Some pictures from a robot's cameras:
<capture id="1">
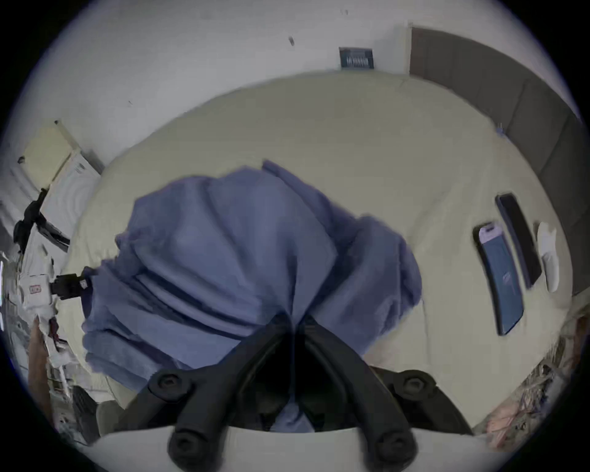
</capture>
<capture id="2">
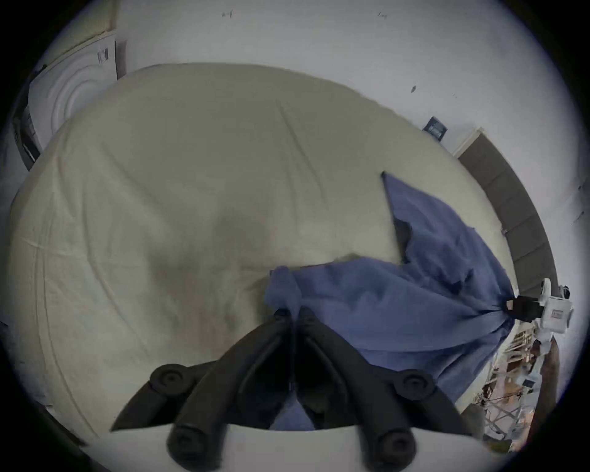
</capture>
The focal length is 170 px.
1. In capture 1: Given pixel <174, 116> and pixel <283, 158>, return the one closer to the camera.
Pixel <283, 158>
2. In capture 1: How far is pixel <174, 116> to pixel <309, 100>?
86.5 cm
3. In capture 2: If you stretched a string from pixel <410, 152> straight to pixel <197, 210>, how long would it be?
51.3 cm
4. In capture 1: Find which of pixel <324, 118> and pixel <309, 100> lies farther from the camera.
Pixel <309, 100>
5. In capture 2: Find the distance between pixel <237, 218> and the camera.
14.9 cm
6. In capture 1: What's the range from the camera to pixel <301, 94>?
39.7 cm
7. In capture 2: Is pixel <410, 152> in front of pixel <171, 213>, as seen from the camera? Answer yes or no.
No
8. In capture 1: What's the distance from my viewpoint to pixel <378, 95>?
32.8 cm
